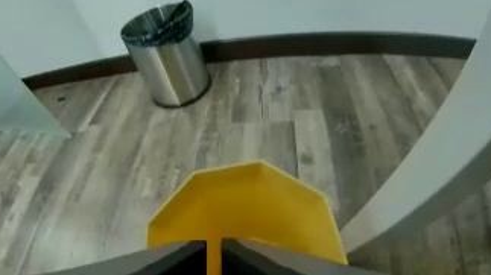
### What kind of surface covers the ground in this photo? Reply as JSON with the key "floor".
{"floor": "grey wood-look planks"}

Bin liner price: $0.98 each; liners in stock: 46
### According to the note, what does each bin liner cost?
Each bin liner costs $0.98.

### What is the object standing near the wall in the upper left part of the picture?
It is a trash can with a dark liner.

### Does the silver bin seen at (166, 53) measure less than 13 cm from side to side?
No.

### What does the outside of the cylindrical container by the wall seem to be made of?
Shiny metal

